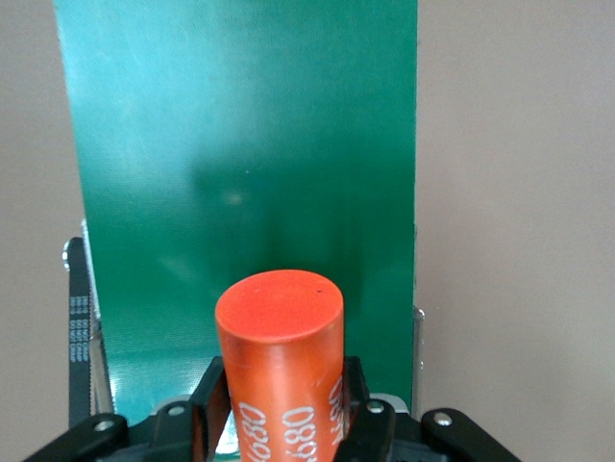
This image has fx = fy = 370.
How far is the spot at pixel (396, 51) away from the spot at pixel (26, 369)? [m] Leave out the unit.
0.290
In this image, which is closer: the spot at pixel (43, 87) or the spot at pixel (396, 51)?
spot at pixel (396, 51)
Find the depth of the spot at pixel (332, 183). [m] Leave out the unit.
0.168
From where this photo was taken, how far away is the spot at pixel (26, 369)? [m] Leave out the unit.
0.241
Range to the spot at pixel (501, 121)? [m] Leave out the unit.
0.247
How far from the camera would you say the spot at pixel (591, 412) is? [m] Leave out the unit.
0.296
